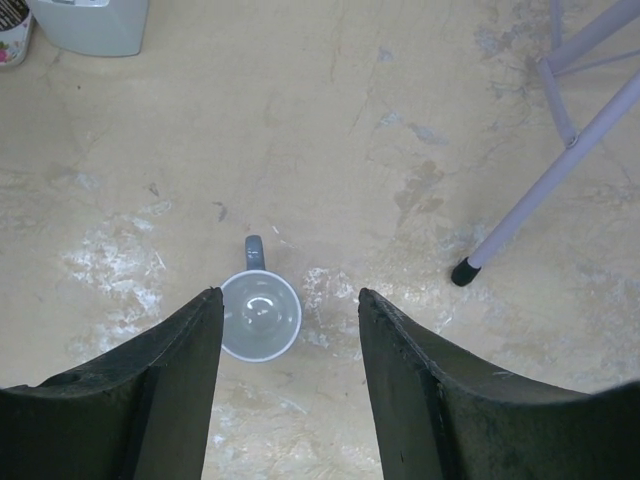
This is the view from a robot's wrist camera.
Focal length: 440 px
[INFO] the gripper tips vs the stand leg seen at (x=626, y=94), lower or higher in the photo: lower
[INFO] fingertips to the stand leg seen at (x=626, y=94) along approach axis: 185 mm
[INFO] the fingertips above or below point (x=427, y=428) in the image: above
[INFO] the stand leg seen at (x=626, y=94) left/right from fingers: right by 222 mm
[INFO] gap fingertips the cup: 190 mm
